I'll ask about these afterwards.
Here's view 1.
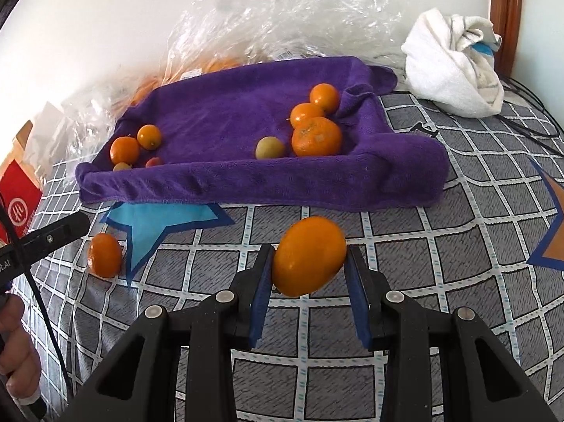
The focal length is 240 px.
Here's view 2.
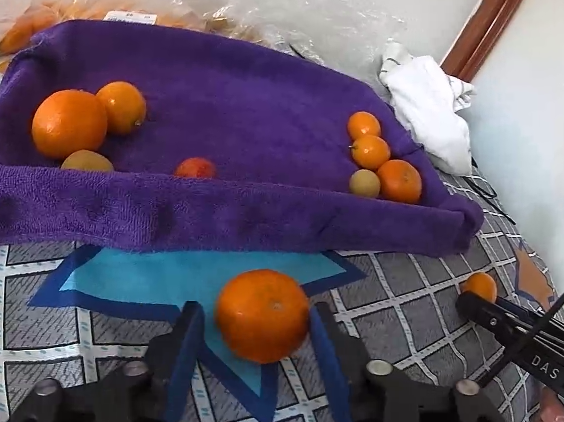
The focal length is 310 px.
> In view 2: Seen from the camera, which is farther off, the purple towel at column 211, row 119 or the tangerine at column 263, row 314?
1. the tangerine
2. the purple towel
2
